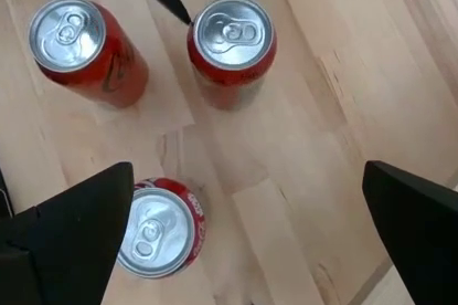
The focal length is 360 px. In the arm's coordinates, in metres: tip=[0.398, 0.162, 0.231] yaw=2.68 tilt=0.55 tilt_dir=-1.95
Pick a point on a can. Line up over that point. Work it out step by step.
Can: at (87, 56)
Going straight down, the gripper lands at: (241, 179)
Gap right in the image: about -0.106 m
Gap up in the image: about 0.080 m
Image right, in the arm's axes = (cos(yaw), sin(yaw)) = (cos(2.68), sin(2.68)) = (-0.895, 0.445)
Image up, in the arm's axes = (-sin(yaw), cos(yaw)) = (-0.445, -0.895)
Move = gap right * image right + gap up * image up = -0.106 * (-0.895, 0.445) + 0.080 * (-0.445, -0.895) = (0.059, -0.119) m
Target = tip + move = (0.398, 0.162) + (0.059, -0.119) = (0.457, 0.043) m
Length of the move = sqrt(0.059^2 + (-0.119)^2) = 0.133 m
Already lined up (within 0.02 m)? 0.133 >= 0.02, so no
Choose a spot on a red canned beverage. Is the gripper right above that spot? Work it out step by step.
Red canned beverage: at (167, 228)
Going straight down, the gripper lands at: (241, 179)
Gap right in the image: about -0.048 m
Gap up in the image: about -0.031 m
Image right, in the arm's axes = (cos(yaw), sin(yaw)) = (cos(2.68), sin(2.68)) = (-0.895, 0.445)
Image up, in the arm's axes = (-sin(yaw), cos(yaw)) = (-0.445, -0.895)
Move = gap right * image right + gap up * image up = -0.048 * (-0.895, 0.445) + (-0.031) * (-0.445, -0.895) = (0.057, 0.006) m
Target = tip + move = (0.398, 0.162) + (0.057, 0.006) = (0.455, 0.168) m
Length of the move = sqrt(0.057^2 + 0.006^2) = 0.057 m
Lined up (within 0.02 m)? 0.057 >= 0.02, so no
